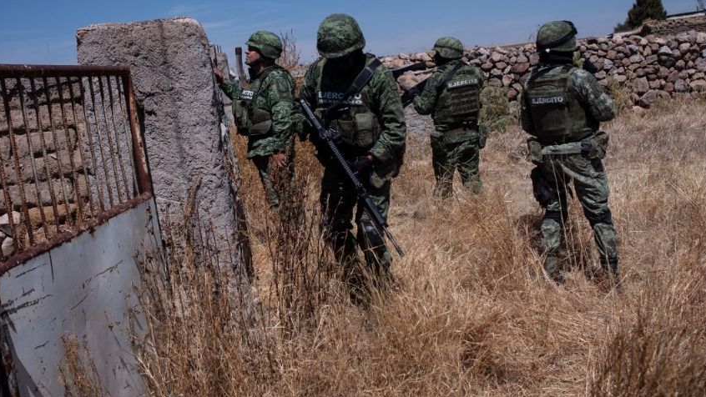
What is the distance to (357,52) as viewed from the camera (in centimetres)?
339

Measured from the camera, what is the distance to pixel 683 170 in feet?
18.0

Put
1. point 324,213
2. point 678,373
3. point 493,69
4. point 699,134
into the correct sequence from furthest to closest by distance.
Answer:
point 493,69, point 699,134, point 324,213, point 678,373

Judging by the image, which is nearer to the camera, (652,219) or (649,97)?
(652,219)

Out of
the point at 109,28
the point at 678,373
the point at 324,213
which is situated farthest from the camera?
the point at 324,213

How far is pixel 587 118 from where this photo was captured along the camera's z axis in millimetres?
3782

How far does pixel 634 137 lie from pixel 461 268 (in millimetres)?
5918

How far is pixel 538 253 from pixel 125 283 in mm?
2829

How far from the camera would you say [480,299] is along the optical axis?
10.0ft

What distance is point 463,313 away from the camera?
2768 mm

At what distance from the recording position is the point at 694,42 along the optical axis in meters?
11.5

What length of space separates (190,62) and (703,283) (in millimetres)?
2387

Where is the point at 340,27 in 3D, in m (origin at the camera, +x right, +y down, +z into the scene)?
(-0.07, -0.92, 3.23)

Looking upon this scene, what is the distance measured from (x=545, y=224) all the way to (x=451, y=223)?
0.74 m

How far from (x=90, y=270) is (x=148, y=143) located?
78 cm

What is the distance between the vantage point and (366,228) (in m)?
3.26

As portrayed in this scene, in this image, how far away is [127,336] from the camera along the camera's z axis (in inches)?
91.4

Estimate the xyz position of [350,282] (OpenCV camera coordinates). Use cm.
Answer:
(-2, 49, 353)

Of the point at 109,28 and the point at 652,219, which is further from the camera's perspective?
the point at 652,219

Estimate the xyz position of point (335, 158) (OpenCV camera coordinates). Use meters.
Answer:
(-0.10, -0.23, 3.37)

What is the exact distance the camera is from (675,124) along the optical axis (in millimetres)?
9003

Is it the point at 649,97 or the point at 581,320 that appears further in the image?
the point at 649,97

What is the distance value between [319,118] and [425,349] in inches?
59.5
